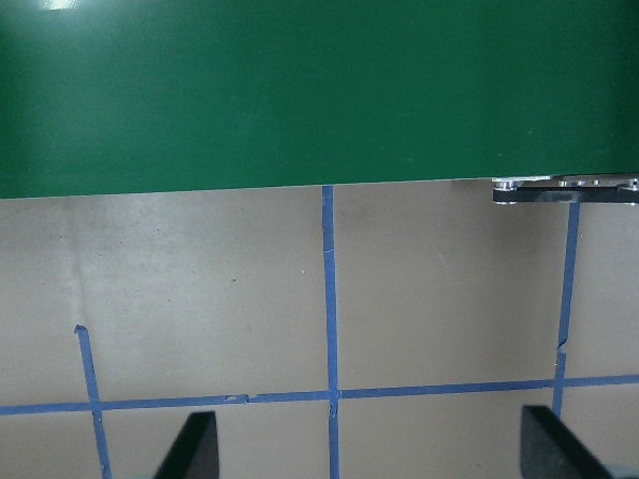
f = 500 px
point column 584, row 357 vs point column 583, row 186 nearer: Point column 583, row 186
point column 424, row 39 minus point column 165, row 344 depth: -0.133 m
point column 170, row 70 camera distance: 0.379 m
